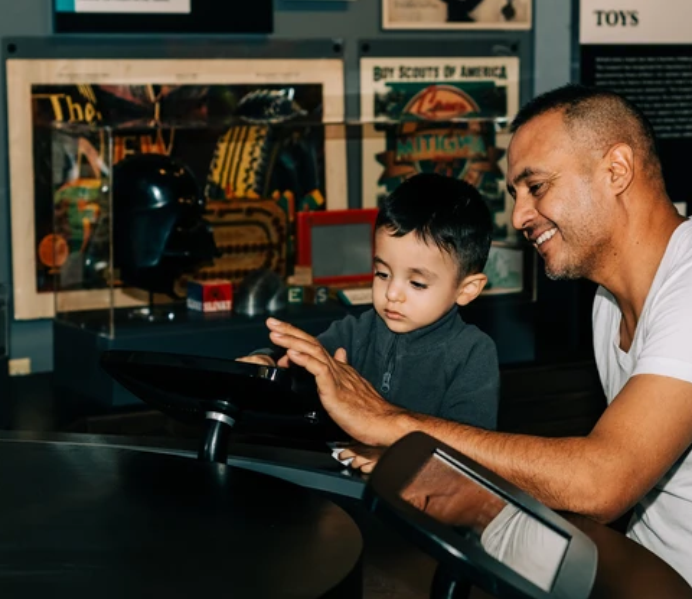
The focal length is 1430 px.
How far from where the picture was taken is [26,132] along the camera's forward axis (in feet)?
12.1

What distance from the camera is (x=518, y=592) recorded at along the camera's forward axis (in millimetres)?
1094

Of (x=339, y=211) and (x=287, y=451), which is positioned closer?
(x=287, y=451)

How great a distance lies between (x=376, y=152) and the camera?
149 inches

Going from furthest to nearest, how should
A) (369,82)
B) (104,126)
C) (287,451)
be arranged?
1. (369,82)
2. (104,126)
3. (287,451)

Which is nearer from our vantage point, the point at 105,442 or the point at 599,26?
the point at 105,442

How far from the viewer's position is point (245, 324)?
3430mm

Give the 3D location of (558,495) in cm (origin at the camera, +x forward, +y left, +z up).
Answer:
(170, -25, -23)

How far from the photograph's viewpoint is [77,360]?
11.5 feet

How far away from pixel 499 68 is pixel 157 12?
3.53ft

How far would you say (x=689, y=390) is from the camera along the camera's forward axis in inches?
69.3

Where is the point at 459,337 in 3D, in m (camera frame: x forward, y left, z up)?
(2.30, -0.18, -0.06)

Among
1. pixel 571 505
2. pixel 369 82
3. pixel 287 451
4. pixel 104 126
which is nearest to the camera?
pixel 571 505

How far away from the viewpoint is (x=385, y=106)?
4.15 meters

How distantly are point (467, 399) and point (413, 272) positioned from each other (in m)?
0.23

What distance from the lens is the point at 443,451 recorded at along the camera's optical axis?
1.34 meters

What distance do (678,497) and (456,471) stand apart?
2.26ft

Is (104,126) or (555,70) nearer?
(104,126)

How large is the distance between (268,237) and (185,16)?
2.29 ft

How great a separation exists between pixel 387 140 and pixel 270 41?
48cm

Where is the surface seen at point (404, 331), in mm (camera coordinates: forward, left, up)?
(2303, -94, -51)

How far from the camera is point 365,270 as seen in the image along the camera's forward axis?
11.9ft

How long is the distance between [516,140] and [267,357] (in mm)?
480
